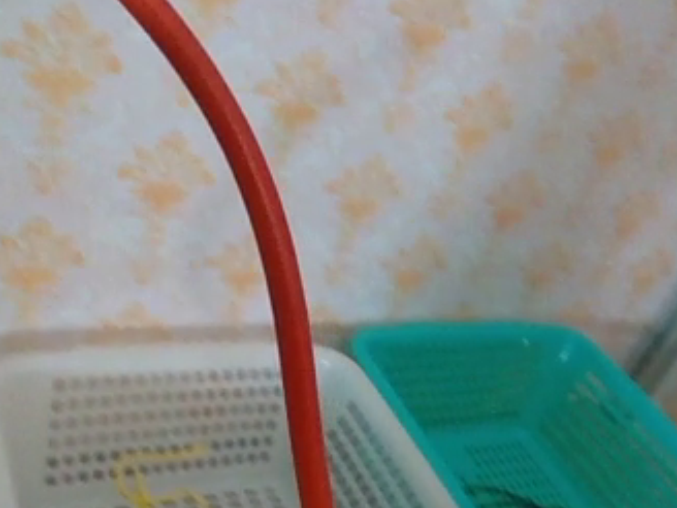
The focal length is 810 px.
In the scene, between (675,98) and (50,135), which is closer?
(50,135)

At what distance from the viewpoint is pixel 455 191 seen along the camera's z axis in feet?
2.00

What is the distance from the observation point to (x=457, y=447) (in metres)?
0.71

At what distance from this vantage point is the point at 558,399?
2.441ft

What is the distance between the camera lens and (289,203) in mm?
547

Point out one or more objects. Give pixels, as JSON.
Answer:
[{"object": "red cable", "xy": [246, 178]}]

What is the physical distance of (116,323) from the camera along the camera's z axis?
1.761 ft

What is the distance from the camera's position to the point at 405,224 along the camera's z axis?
1.984 feet

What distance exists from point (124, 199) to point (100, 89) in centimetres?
7.1

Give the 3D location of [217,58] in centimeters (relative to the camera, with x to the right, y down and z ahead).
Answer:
(-6.8, -10.9, 46.7)

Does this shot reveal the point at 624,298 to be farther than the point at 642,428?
Yes

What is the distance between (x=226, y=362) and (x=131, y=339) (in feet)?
0.22

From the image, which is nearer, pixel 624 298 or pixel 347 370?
pixel 347 370

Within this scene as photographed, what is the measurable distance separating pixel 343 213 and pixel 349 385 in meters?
0.12

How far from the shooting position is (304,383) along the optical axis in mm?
81

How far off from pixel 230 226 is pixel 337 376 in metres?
0.13

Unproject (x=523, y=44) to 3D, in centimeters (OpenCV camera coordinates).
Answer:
(12.4, -14.0, 55.8)

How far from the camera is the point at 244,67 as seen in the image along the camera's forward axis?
477mm
